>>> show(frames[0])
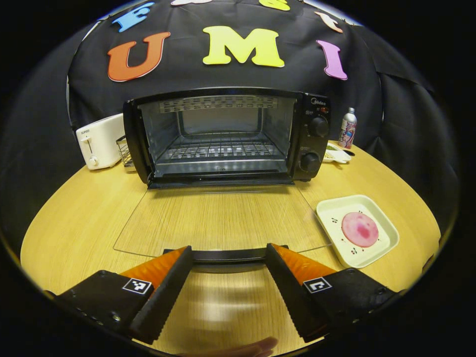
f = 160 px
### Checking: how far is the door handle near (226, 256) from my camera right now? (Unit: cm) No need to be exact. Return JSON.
{"answer_cm": 15}

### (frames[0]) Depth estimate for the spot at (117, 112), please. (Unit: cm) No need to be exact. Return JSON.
{"answer_cm": 47}

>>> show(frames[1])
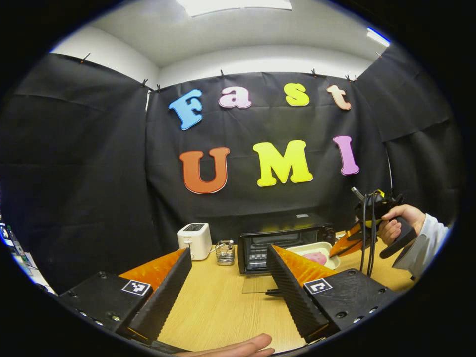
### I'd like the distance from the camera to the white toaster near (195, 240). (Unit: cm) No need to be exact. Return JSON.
{"answer_cm": 59}

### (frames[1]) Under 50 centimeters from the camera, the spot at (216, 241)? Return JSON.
{"answer": false}

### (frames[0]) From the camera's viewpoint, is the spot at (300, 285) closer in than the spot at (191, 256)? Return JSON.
{"answer": true}

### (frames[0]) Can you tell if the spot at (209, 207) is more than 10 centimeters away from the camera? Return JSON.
{"answer": true}

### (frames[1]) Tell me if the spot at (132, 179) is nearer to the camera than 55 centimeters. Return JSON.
{"answer": false}

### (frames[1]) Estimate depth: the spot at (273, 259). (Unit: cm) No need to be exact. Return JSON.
{"answer_cm": 12}

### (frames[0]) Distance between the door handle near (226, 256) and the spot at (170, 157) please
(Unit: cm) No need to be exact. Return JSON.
{"answer_cm": 23}

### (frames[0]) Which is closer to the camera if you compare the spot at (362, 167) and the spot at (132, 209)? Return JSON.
{"answer": "spot at (132, 209)"}

